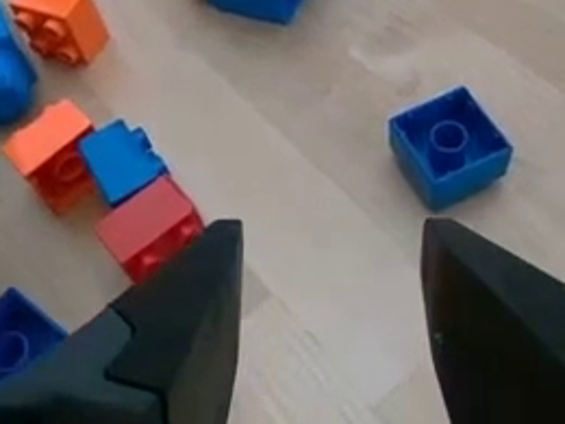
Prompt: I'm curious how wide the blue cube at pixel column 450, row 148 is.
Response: 3.6cm

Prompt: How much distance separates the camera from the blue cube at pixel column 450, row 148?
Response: 24.8cm

